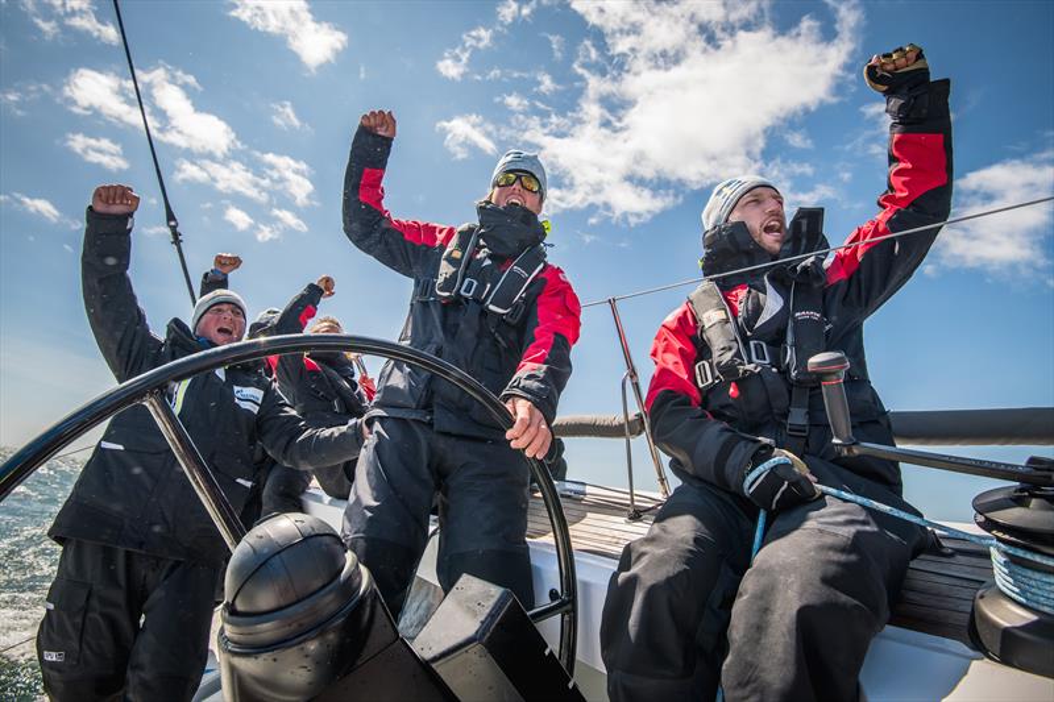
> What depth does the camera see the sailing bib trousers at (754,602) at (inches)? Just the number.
53.5
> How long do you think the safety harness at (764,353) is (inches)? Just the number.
28.4
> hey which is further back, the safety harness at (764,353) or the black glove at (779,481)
safety harness
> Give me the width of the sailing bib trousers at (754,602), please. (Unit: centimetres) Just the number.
46.7
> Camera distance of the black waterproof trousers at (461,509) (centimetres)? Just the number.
196.2
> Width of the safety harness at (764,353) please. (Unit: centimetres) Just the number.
40.0
